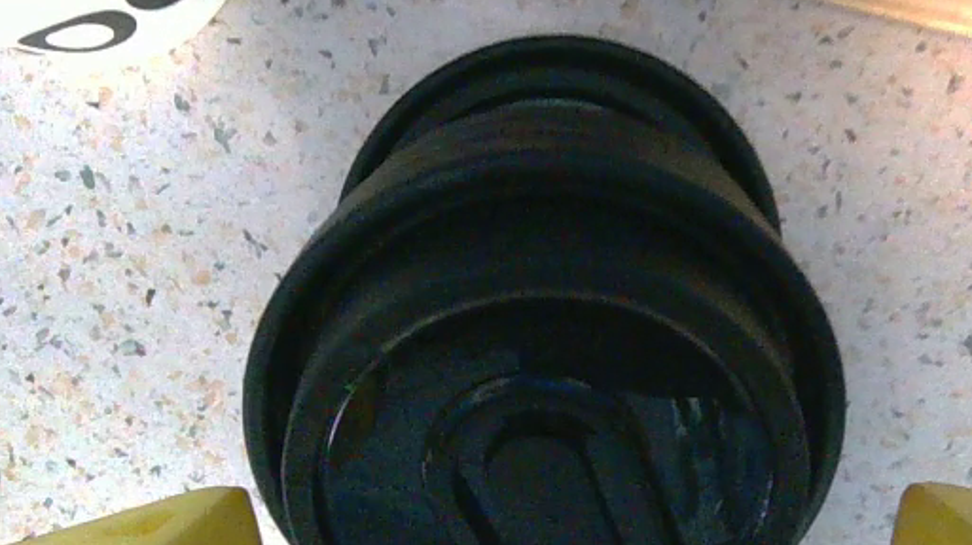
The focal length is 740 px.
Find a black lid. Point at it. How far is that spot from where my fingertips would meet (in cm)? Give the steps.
Where the fingertips would meet: at (574, 525), depth ≈ 9.3 cm
Black lid: at (546, 379), depth ≈ 8.3 cm
Forward = object depth - fingertip depth = 8.3 - 9.3 = -1.0 cm
Right of the fingertips ≈ -0.3 cm
Down from the fingertips ≈ -2.0 cm
Total distance = √(forward² + right² + down²) = √((-1.0)² + (-0.3)² + (-2.0)²) = 2.3 cm
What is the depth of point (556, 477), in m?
0.086
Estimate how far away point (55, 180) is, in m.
0.161
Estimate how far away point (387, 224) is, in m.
0.091
